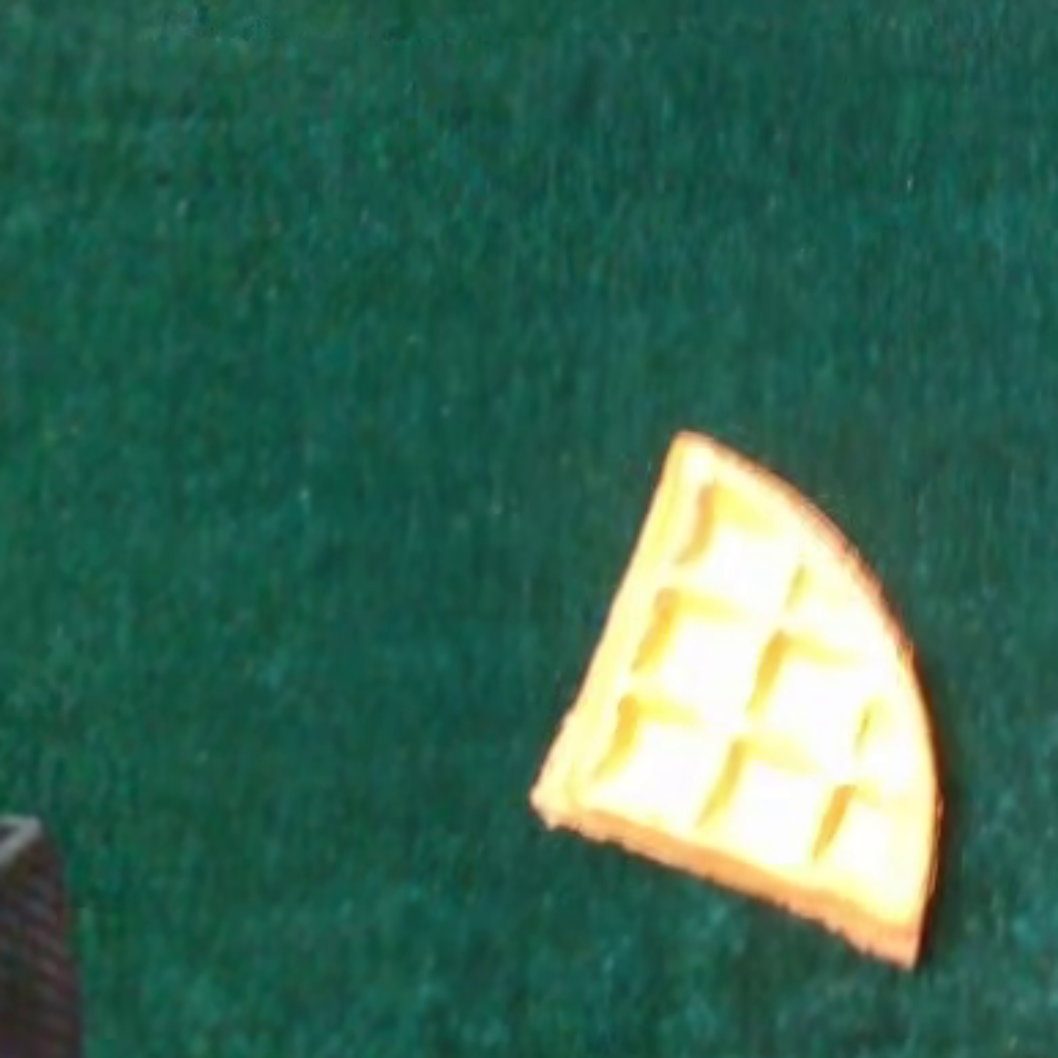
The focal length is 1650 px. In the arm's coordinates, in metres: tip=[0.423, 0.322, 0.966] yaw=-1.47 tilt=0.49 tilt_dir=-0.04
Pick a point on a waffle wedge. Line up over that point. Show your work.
Waffle wedge: at (753, 709)
Going straight down, the gripper lands at: (619, 757)
Offset right in the image ~ 0.027 m
Offset up in the image ~ 0.009 m
Image right, in the arm's axes = (cos(yaw), sin(yaw)) = (cos(-1.47), sin(-1.47)) = (0.101, -0.995)
Image up, in the arm's axes = (-sin(yaw), cos(yaw)) = (0.995, 0.101)
Move = offset right * image right + offset up * image up = 0.027 * (0.101, -0.995) + 0.009 * (0.995, 0.101) = (0.012, -0.026) m
Target = tip + move = (0.423, 0.322) + (0.012, -0.026) = (0.435, 0.296) m
Length of the move = sqrt(0.012**2 + (-0.026)**2) = 0.029 m
Lined up to begin with (within 0.02 m)? 0.029 >= 0.02, so no
